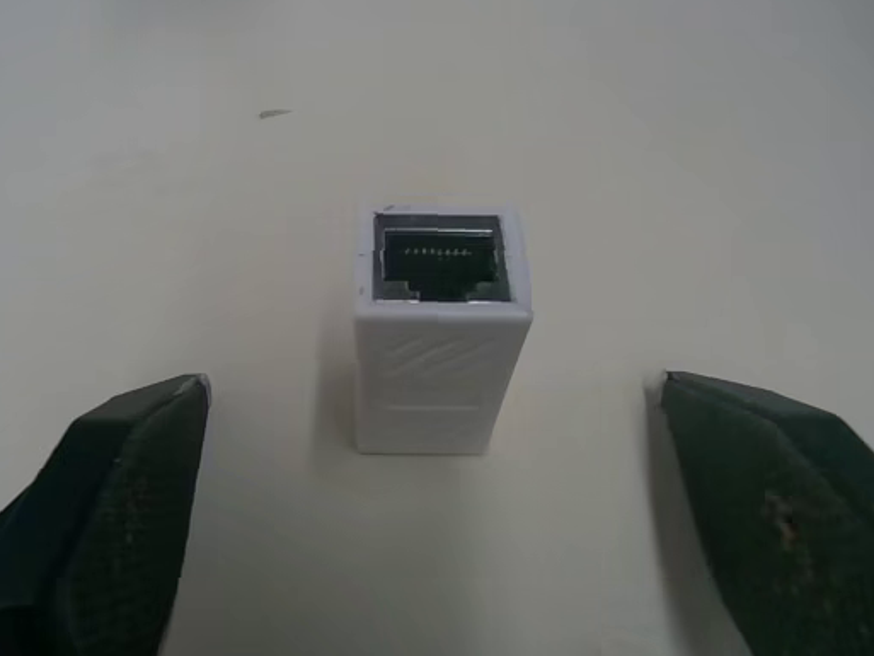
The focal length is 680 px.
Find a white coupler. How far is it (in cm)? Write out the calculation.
Position in the image: (442, 331)
Edge pixels: (355, 331), (529, 331)
Apparent span = 529 − 355 = 174 px
True span ≈ 2.0 cm
Depth = focal length × true span / apparent span = 680 × 2.0 / 174 = 7.8 cm
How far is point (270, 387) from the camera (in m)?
0.11
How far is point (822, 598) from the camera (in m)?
0.07
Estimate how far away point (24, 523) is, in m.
0.06
